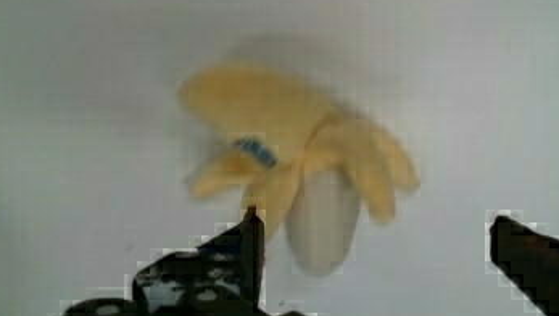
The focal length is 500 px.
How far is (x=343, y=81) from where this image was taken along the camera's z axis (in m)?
0.268

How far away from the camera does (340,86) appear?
26.9 centimetres

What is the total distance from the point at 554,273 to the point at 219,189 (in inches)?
6.55

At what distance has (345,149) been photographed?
10.21 inches

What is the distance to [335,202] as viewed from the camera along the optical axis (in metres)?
0.265

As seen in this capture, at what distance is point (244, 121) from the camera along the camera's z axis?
259 millimetres

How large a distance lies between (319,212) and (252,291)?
152 mm

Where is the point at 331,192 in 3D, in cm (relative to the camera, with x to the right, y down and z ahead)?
(2.7, 1.8, 26.4)

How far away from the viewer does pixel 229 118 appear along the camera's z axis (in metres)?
0.259

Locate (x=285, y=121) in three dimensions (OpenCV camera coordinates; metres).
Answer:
(0.003, -0.019, 0.259)

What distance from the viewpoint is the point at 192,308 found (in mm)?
98

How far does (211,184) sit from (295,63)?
0.080 meters

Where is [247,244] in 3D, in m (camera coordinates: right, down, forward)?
(-0.008, 0.023, 0.131)

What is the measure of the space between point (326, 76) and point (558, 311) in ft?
0.544

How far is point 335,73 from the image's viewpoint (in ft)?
0.881

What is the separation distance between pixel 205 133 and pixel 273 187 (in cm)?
4.8

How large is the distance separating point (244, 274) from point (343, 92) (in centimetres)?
17.1

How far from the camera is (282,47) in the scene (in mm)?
269
